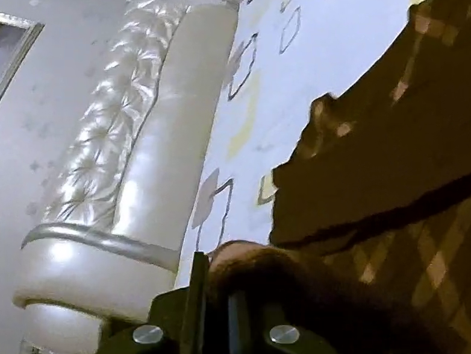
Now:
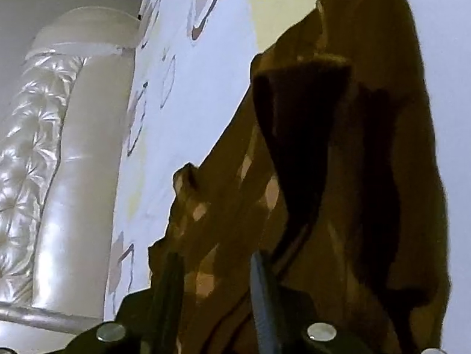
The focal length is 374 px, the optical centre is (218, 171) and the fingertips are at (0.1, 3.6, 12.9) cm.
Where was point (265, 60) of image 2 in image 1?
[423, 8]
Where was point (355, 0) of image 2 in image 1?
out of view
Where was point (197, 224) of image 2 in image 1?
[338, 141]
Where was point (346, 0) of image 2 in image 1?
out of view
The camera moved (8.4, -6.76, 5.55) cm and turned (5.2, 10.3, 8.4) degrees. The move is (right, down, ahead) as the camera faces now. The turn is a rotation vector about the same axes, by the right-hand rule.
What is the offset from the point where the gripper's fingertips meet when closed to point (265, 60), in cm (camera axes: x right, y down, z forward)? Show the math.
Same point in image 1: (423, 8)
Lens distortion: too large to triangulate
Estimated depth ≈ 29.5 cm
Right of the camera ≈ 3.9 cm
Down from the camera ≈ -9.1 cm
Offset = (right, down, depth) - fingertips = (3.9, -9.1, 29.5) - (0.1, 3.6, 12.9) = (3.8, -12.7, 16.6) cm
Is that point where the fingertips would close? no
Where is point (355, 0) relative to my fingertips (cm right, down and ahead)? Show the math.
Same point in image 1: out of view, so can't triangulate
Estimated depth ≈ 19.4 cm
Right of the camera ≈ 8.1 cm
Down from the camera ≈ -10.1 cm
Offset = (right, down, depth) - fingertips = (8.1, -10.1, 19.4) - (0.1, 3.6, 12.9) = (8.0, -13.7, 6.5) cm
Is that point where the fingertips would close? no
